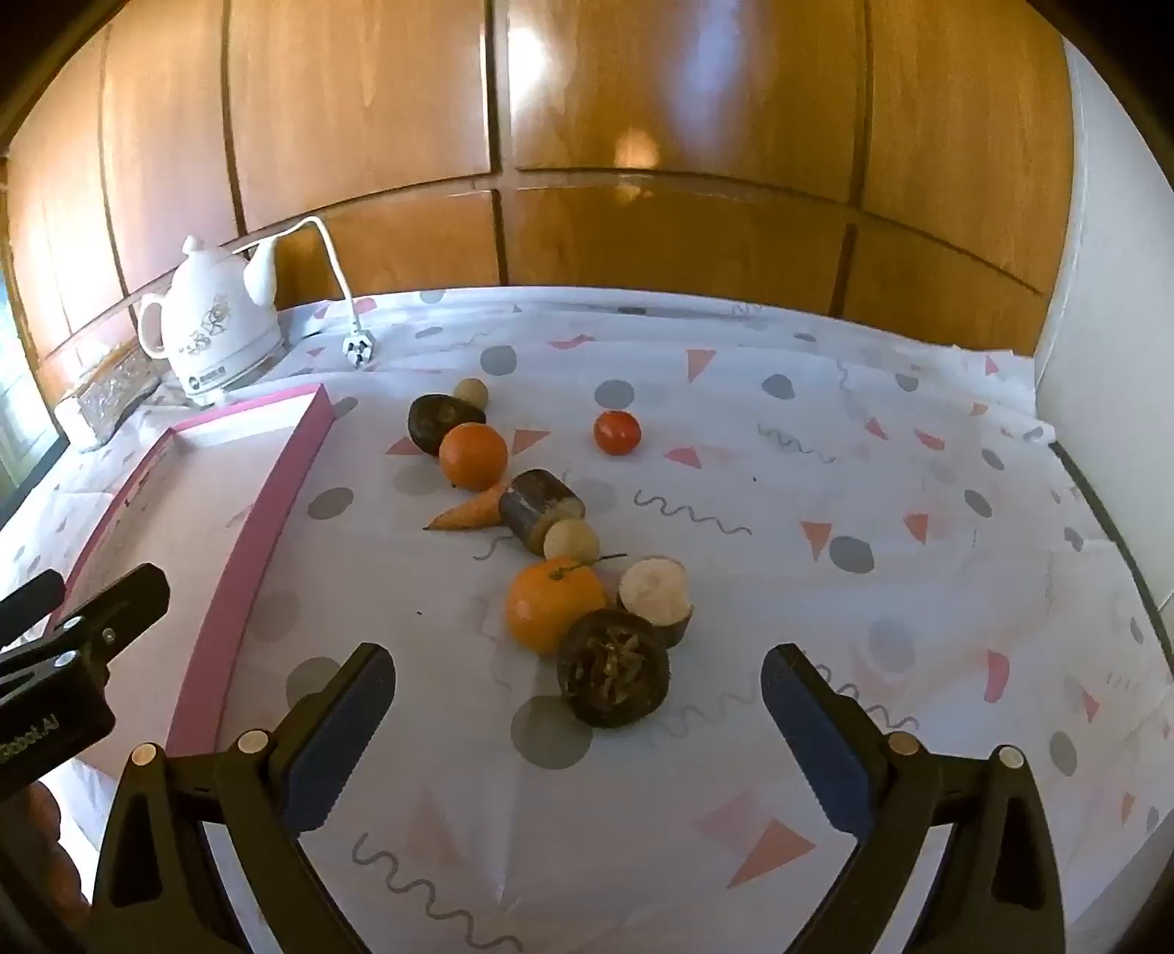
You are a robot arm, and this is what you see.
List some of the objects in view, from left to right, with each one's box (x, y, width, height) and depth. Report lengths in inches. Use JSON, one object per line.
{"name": "dark brown round fruit", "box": [407, 394, 79, 62], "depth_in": 10.7}
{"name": "orange carrot", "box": [425, 483, 81, 48], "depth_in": 9.1}
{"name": "small beige potato", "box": [453, 378, 36, 34], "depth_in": 12.1}
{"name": "small beige potato", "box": [543, 519, 57, 46], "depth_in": 7.9}
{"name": "dark brown round fruit", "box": [557, 608, 113, 120], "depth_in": 5.8}
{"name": "red tomato", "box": [594, 410, 47, 46], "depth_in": 10.9}

